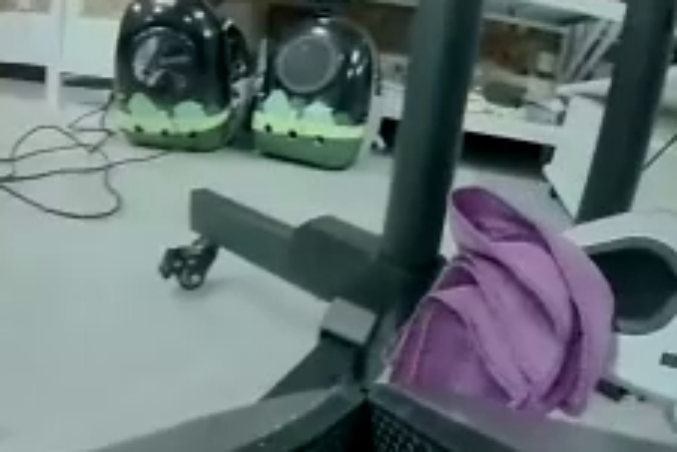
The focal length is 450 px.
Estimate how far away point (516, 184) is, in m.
1.368
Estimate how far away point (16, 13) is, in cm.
210.2
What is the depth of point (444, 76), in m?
0.314
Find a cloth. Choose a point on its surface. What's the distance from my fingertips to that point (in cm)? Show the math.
Where the fingertips would meet: pixel (386, 379), depth: about 11.0 cm
Cloth: pixel (504, 300), depth: about 18.4 cm
Forward = object depth - fingertip depth = 18.4 - 11.0 = 7.4 cm
Right of the fingertips: about 5.5 cm
Down from the fingertips: about 0.2 cm
Straight-line distance = sqrt(forward^2 + right^2 + down^2) = sqrt(7.4^2 + 5.5^2 + 0.2^2) = 9.2 cm
